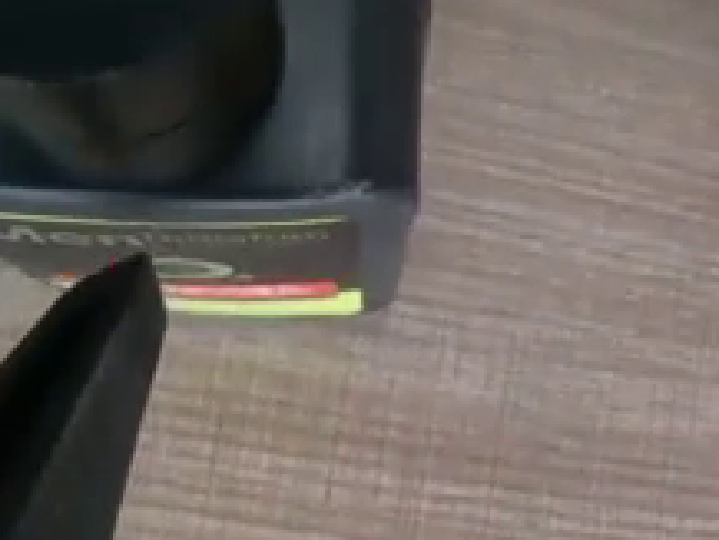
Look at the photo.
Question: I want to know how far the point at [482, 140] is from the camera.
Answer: About 217mm

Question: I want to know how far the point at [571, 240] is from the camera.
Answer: About 213mm

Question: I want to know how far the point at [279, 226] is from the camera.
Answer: About 128mm

